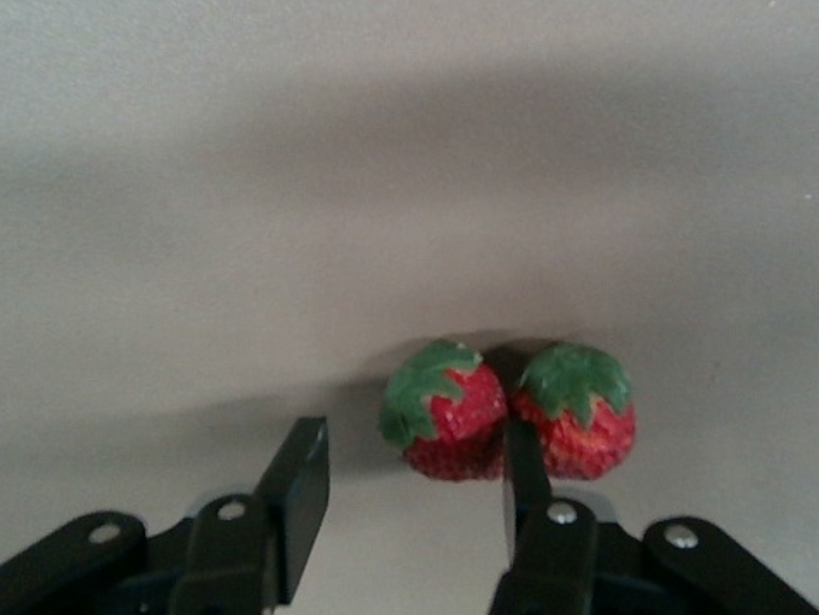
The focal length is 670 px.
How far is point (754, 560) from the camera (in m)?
0.102
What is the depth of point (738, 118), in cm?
16.5
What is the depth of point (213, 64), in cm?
14.6
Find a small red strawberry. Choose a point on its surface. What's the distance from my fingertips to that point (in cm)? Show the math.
Where the fingertips would meet: at (419, 456), depth ~ 16.4 cm
Small red strawberry: at (572, 396), depth ~ 15.3 cm
Forward = object depth - fingertip depth = 15.3 - 16.4 = -1.1 cm
Right of the fingertips ~ 3.6 cm
Down from the fingertips ~ -1.8 cm
Distance = sqrt(forward**2 + right**2 + down**2) = sqrt((-1.1)**2 + 3.6**2 + (-1.8)**2) = 4.2 cm
